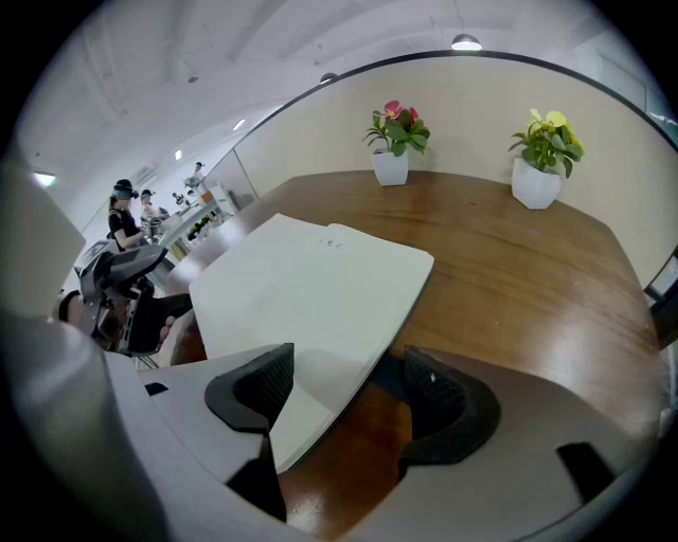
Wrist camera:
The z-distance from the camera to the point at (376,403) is 3.3 in.
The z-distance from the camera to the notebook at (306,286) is 6.2 in.
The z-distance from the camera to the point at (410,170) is 13.4 in.
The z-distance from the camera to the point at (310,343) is 4.6 in.
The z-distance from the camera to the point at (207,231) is 35.2 in.
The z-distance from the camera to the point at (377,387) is 3.6 in.
